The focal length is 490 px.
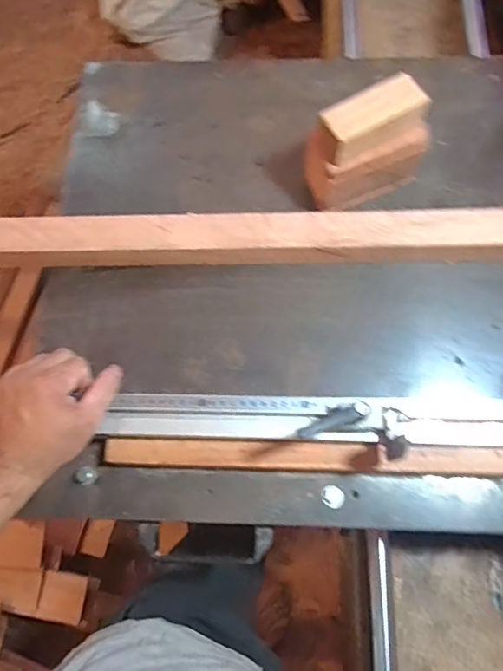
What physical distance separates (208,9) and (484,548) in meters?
1.790

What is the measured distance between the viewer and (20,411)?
0.441m

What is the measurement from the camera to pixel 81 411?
1.498ft

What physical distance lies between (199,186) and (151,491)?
1.193ft

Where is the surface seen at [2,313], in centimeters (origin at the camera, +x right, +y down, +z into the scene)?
(-75.3, -6.7, 149.5)

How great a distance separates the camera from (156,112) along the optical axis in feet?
2.176

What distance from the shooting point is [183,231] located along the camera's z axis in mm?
559

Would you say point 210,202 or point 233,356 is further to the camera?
point 210,202

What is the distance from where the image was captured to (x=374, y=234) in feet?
1.795

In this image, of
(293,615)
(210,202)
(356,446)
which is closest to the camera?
(356,446)

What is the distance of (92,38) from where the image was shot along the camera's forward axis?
184.4 cm

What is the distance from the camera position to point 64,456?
0.457 meters

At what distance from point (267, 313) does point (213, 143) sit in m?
0.247

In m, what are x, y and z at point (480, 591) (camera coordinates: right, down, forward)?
(0.267, 0.300, 0.578)

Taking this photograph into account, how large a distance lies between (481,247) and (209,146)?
35.2cm

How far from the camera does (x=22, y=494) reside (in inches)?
17.05

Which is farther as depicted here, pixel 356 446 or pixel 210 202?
pixel 210 202

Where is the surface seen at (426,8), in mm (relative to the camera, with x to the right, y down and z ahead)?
(317, -593, 897)

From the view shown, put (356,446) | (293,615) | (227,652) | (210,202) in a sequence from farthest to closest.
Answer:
(293,615) → (210,202) → (227,652) → (356,446)

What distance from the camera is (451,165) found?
611mm

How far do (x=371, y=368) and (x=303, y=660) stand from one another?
0.990 metres

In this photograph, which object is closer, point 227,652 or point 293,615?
point 227,652

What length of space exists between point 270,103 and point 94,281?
0.329 meters
